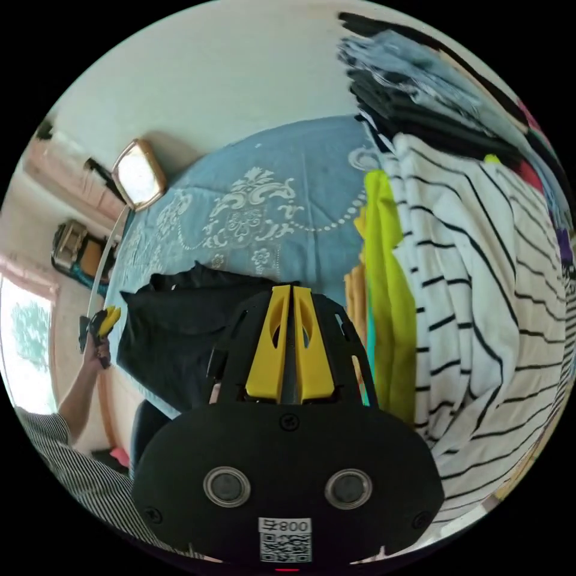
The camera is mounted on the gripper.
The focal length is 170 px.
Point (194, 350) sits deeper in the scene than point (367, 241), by 17.2 cm.
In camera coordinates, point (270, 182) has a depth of 39.5 cm.
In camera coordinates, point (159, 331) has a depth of 37.4 cm.
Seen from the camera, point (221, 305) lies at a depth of 32.7 cm.
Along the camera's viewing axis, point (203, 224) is 44.3 cm out.
